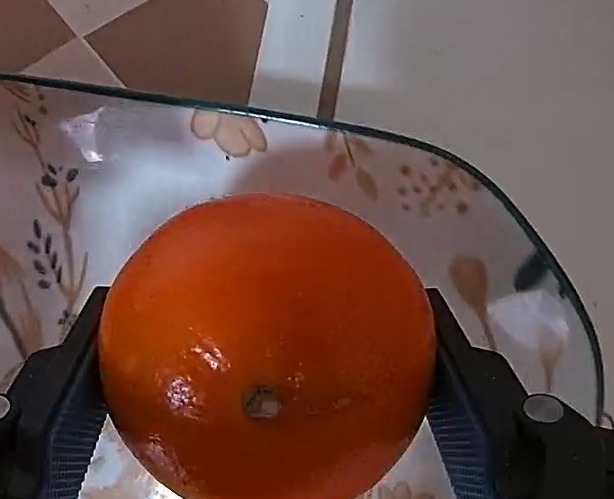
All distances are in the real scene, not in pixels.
The segment joining the point at column 264, row 498 and the point at column 553, row 59 has a length of five inches.
The point at column 540, row 424 lies at a distance from the point at column 529, row 325 of about two inches.
The distance from the point at column 239, row 169 to the point at column 591, row 76 is four inches.
The point at column 529, row 325 lies at roughly five inches from the camera.
In camera coordinates, the point at column 264, row 498 has a depth of three inches.
